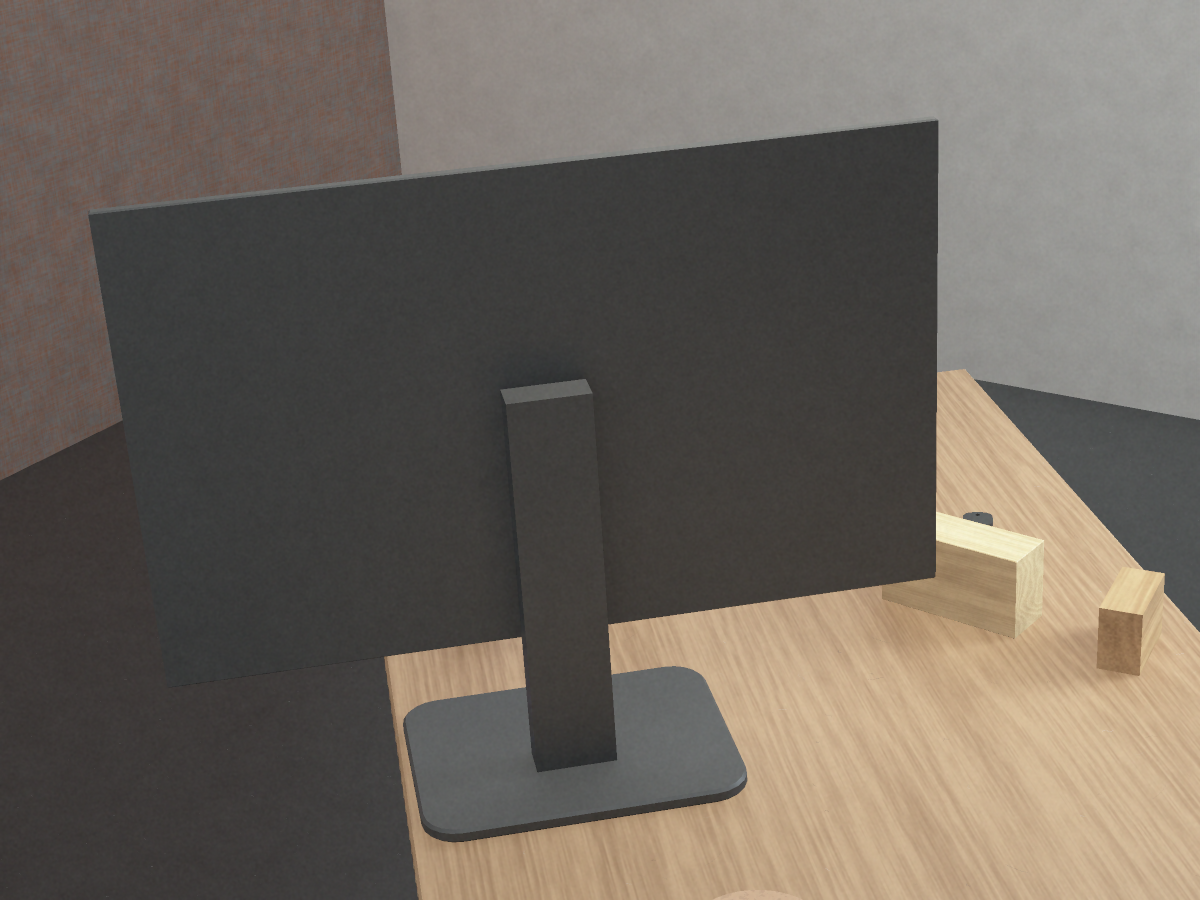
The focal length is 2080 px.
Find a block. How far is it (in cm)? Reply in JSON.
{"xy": [1130, 621], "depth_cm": 147.7}
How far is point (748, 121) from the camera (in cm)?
437.2
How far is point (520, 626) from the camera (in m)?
1.390
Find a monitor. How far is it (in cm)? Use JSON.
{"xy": [532, 434], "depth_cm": 130.7}
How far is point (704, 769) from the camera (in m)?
1.397
